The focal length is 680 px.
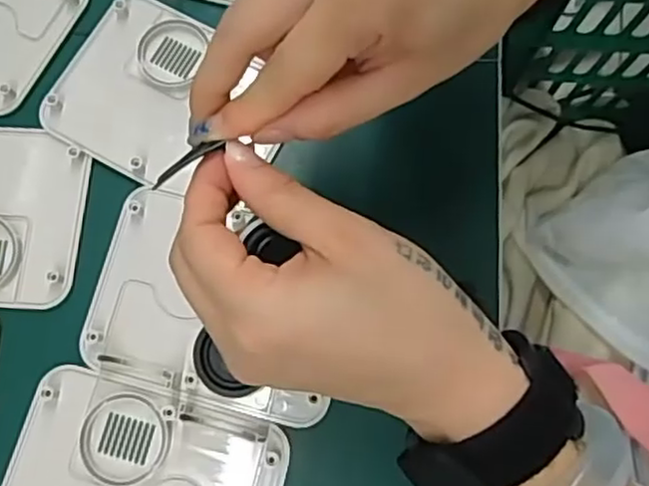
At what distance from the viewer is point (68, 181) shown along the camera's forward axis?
35.6 cm

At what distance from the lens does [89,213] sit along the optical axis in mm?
354

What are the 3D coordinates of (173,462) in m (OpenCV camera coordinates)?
(-0.072, 0.103, 0.329)

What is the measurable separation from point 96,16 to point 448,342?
0.28 metres

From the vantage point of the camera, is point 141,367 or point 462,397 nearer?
point 462,397

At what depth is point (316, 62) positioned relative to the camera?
8.83 inches

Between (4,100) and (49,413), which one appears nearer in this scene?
(49,413)

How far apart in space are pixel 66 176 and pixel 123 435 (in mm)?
136

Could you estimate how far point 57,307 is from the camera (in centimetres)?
34.3

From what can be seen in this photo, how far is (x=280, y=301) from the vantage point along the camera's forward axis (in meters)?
0.21

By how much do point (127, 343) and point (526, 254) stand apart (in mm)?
288

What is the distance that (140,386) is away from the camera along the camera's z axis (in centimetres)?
33.4

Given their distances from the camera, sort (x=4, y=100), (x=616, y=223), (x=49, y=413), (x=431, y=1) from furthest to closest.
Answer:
(x=616, y=223)
(x=4, y=100)
(x=49, y=413)
(x=431, y=1)

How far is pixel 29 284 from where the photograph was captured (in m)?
0.34

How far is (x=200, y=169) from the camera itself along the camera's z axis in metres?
0.24

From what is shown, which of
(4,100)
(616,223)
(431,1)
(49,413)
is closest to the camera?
(431,1)

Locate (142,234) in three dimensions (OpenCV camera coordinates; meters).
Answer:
(-0.094, -0.005, 0.347)

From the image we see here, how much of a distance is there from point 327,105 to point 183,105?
15.1 cm

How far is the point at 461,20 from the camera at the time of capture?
225 mm

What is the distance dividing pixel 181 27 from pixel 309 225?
0.644 ft

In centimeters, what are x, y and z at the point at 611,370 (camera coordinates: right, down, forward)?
(16.4, 7.2, 41.2)

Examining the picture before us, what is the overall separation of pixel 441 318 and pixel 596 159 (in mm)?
346

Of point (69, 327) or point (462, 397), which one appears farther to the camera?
point (69, 327)
